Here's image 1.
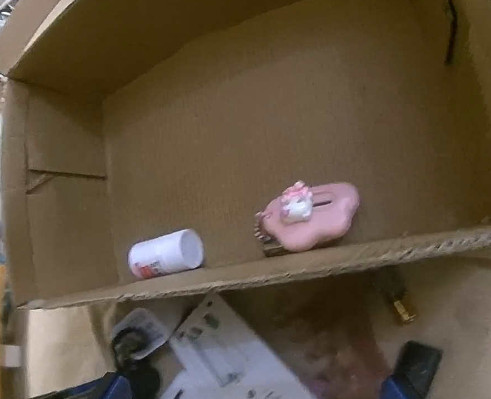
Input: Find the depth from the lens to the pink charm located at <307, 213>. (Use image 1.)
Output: 17.3 cm.
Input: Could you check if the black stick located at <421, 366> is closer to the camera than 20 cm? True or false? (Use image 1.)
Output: True.
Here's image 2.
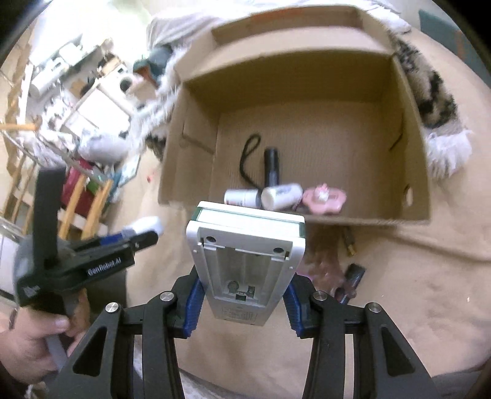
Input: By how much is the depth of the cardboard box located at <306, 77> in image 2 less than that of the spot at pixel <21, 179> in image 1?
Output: 2.9 cm.
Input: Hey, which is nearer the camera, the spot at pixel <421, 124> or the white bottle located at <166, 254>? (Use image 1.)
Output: The spot at pixel <421, 124>.
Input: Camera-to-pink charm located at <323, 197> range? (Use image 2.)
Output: 20.4 cm.
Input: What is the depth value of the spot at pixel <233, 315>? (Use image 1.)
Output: 17.9 cm.
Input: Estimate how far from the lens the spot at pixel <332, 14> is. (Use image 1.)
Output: 20.1 cm.
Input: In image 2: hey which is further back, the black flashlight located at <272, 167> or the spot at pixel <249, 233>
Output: The black flashlight located at <272, 167>.
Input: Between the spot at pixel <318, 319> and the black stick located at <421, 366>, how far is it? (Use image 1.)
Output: 6.0 cm.
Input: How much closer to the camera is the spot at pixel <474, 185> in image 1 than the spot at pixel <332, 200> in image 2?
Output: 5.2 cm.
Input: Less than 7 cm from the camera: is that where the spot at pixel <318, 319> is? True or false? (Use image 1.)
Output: False.
